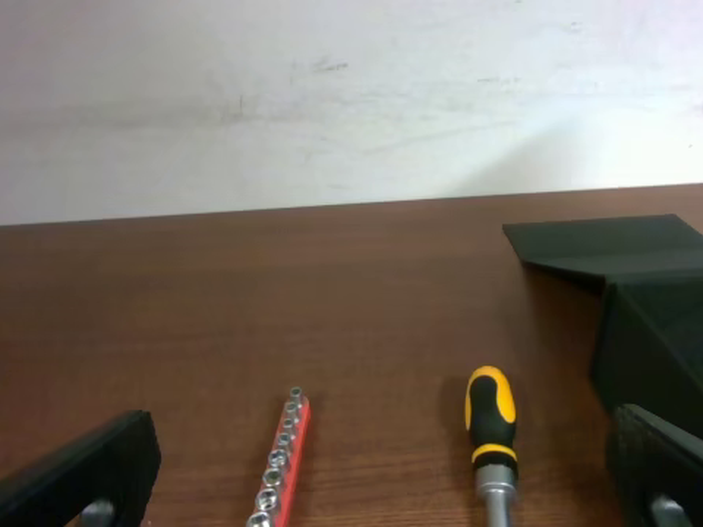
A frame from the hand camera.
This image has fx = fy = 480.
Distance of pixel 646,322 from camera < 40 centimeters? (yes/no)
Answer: Yes
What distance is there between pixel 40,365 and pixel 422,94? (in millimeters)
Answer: 462
